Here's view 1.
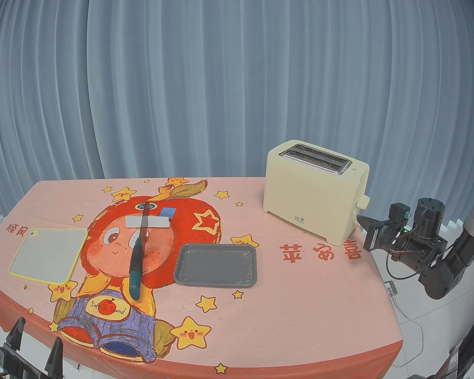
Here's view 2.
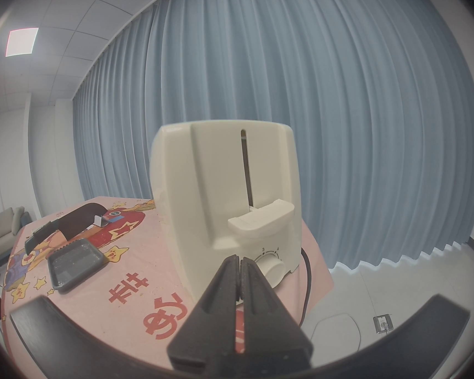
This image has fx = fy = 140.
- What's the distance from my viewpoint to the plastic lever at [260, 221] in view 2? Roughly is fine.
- 96 millimeters
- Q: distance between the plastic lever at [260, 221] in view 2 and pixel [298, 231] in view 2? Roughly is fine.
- 66 millimeters
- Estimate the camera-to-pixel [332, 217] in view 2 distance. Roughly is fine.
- 831 millimeters
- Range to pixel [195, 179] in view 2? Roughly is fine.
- 85 millimeters
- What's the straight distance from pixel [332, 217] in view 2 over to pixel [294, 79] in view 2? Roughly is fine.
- 915 millimeters
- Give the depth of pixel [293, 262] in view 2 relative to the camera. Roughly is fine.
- 144 millimeters
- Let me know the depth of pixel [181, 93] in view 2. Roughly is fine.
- 891 millimeters
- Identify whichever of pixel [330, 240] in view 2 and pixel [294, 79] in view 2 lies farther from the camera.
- pixel [330, 240] in view 2
